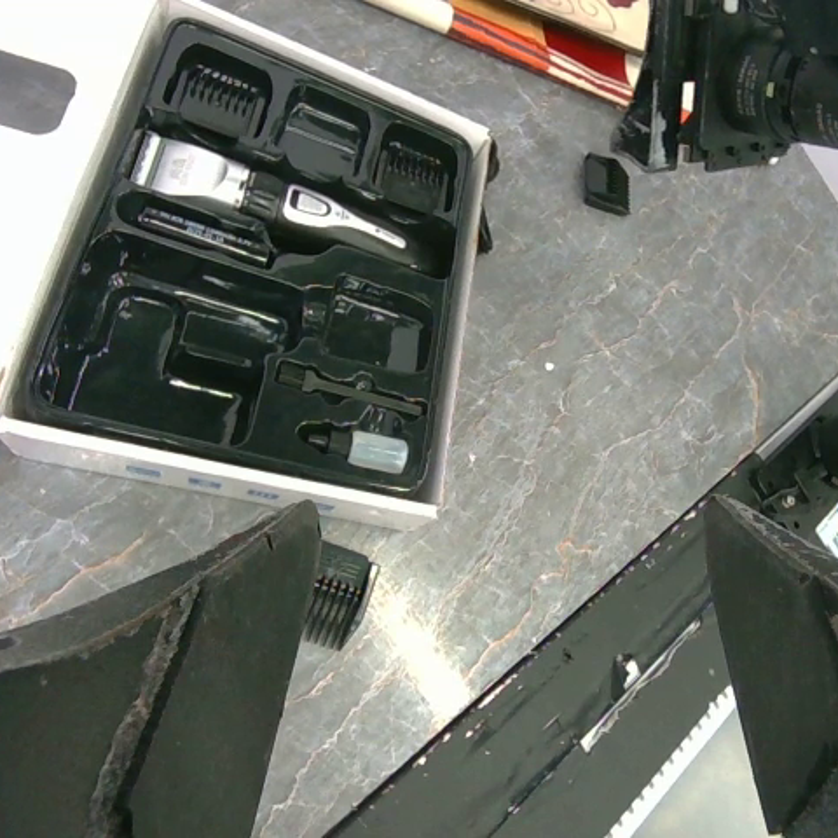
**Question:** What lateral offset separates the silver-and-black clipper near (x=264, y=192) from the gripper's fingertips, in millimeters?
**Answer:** 143 to the left

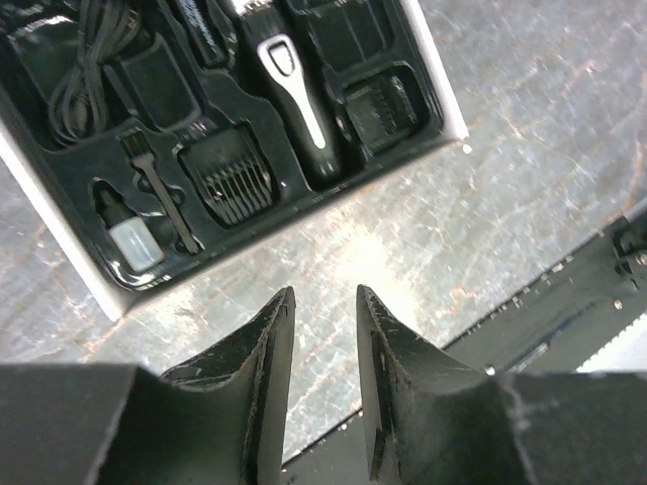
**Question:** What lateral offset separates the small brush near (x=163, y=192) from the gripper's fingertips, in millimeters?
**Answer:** 103 to the left

